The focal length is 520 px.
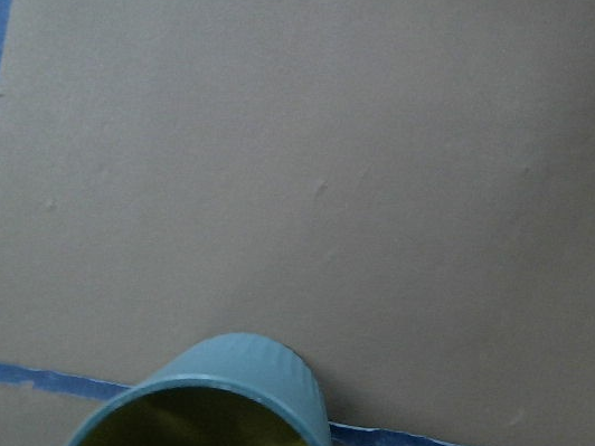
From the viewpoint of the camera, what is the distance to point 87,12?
244 mm

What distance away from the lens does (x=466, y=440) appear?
0.23 meters

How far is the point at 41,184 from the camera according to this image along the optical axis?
0.780 ft

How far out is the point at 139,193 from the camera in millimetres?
237

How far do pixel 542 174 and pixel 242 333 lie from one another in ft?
0.50

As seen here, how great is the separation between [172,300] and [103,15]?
5.43 inches

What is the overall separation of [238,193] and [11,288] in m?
0.11

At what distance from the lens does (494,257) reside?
0.23m

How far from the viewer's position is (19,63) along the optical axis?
0.24 m

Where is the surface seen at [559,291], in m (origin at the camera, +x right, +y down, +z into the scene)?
(0.115, 0.030, 0.229)

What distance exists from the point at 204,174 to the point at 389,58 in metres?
0.10

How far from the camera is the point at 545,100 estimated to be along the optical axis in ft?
0.77

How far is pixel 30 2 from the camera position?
0.803ft

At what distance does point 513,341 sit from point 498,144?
3.44 inches

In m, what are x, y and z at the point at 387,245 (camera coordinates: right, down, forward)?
(0.040, 0.010, 0.233)

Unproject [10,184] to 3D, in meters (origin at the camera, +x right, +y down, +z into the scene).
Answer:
(-0.134, -0.018, 0.238)

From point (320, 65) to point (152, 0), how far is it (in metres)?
0.09

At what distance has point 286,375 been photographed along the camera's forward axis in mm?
194
